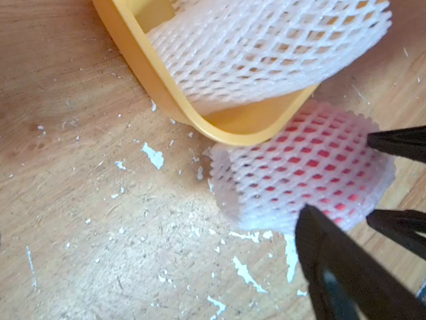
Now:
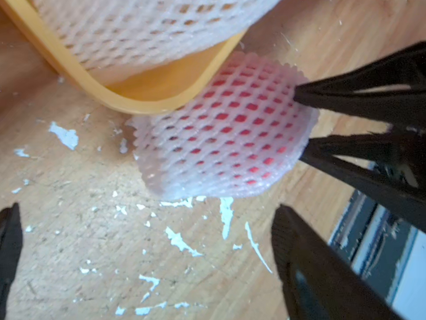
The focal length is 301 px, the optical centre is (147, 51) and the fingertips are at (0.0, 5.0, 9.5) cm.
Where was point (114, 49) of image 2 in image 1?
[205, 87]
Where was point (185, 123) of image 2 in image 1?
[260, 163]
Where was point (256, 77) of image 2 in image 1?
[327, 126]
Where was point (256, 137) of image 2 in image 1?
[327, 182]
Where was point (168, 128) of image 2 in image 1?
[245, 165]
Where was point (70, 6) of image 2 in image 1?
[173, 50]
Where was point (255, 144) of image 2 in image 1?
[327, 188]
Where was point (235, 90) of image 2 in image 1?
[306, 137]
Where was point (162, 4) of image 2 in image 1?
[251, 55]
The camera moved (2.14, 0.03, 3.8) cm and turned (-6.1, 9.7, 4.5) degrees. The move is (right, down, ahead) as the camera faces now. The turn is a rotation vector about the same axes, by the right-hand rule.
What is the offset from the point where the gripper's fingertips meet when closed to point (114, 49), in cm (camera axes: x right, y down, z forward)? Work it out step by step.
Same point in image 1: (205, 87)
Lens distortion: small
With the camera's turn undone = (205, 87) rotated by (6.1, -9.7, -4.5) degrees = (154, 52)
Shift in x = 154 − 114 = 40 px
Pixels from centre = 154 − 147 = 7 px
Depth = (focal length × move right − pixels from centre × move ahead) / shift = (301 × 2.14 − 7 × 3.8) / 40 = (644.14 − 26.6) / 40 = 617.54 / 40 = 15.4 cm
Right of the camera = (x − centre x) × depth / focal length = (114 − 147) × 15.4 / 301 = -1.7 cm
Down from the camera = (y − centre y) × depth / focal length = (49 − 51) × 15.4 / 301 = -0.1 cm
Offset = (right, down, depth) − fingertips = (-1.7, -0.1, 15.4) − (0.0, 5.0, 9.5) = (-1.7, -5.1, 5.9) cm
Would the fingertips close on that exact spot? no
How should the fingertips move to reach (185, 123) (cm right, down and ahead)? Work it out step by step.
Same point in image 1: (260, 163)
Lens distortion: small
With the camera's turn undone = (260, 163) rotated by (6.1, -9.7, -4.5) degrees = (209, 117)
Shift in x = 209 − 185 = 24 px
Pixels from centre = 209 − 147 = 62 px
Depth = (focal length × move right − pixels from centre × move ahead) / shift = (301 × 2.14 − 62 × 3.8) / 24 = (644.14 − 235.6) / 24 = 408.54 / 24 = 17.0 cm
Right of the camera ≈ 2.1 cm
Down from the camera ≈ 3.8 cm
Offset = (right, down, depth) − fingertips = (2.1, 3.8, 17.0) − (0.0, 5.0, 9.5) = (2.1, -1.2, 7.5) cm
Would the fingertips close on that exact spot? no
